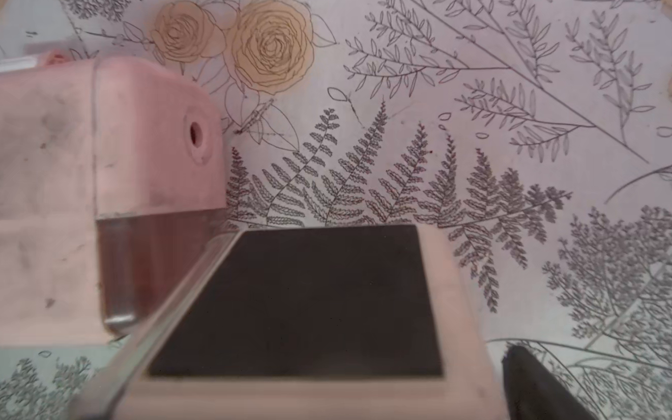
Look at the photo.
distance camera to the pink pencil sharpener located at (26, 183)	10.2 centimetres
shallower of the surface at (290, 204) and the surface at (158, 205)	The surface at (158, 205)
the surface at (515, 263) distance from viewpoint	13.7 centimetres
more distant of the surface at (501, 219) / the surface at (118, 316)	The surface at (501, 219)
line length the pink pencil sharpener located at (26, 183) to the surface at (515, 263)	16.6 centimetres
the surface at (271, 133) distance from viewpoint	14.8 centimetres
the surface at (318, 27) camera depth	14.4 centimetres
